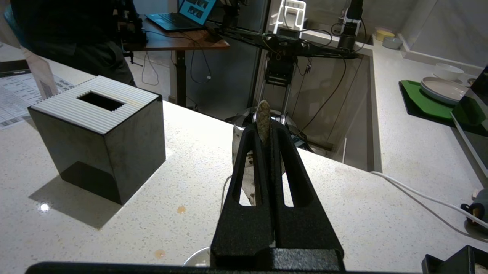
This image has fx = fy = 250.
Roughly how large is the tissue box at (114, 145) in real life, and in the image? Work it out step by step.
True size ≈ 20.7 cm
Opposite edges: (85, 82), (136, 191)
Size in pixels = √((136 - 85)² + (191 - 82)²) = 120 px
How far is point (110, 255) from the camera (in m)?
0.353
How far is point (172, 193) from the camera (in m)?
0.453
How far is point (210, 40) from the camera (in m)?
1.300
